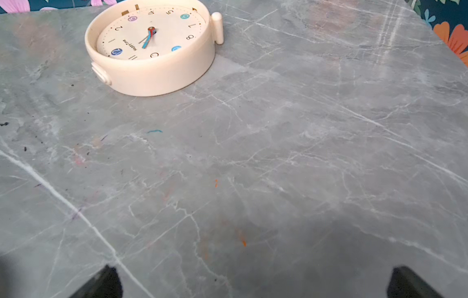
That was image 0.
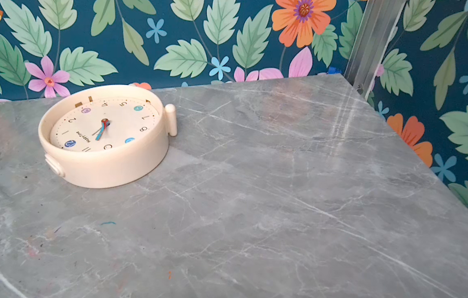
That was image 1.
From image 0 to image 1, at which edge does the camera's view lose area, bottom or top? bottom
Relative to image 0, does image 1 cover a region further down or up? up
